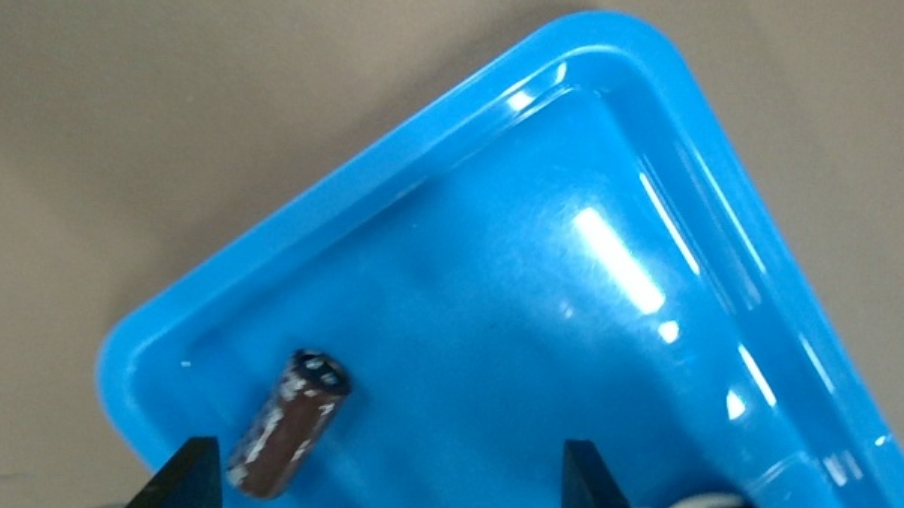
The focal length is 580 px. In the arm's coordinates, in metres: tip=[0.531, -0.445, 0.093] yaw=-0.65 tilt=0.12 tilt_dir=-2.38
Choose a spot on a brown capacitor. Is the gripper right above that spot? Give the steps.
Brown capacitor: at (290, 423)
Going straight down, the gripper lands at: (408, 347)
Offset right in the image ≈ -0.046 m
Offset up in the image ≈ -0.022 m
Image right, in the arm's axes = (cos(yaw), sin(yaw)) = (cos(-0.65), sin(-0.65)) = (0.796, -0.605)
Image up, in the arm's axes = (-sin(yaw), cos(yaw)) = (0.605, 0.796)
Move = offset right × image right + offset up × image up = -0.046 × (0.796, -0.605) + (-0.022) × (0.605, 0.796) = (-0.050, 0.010) m
Target = tip + move = (0.531, -0.445) + (-0.050, 0.010) = (0.481, -0.435) m
Length of the move = √((-0.050)² + 0.010²) = 0.051 m
Lined up (within 0.02 m)? 0.051 ≥ 0.02, so no
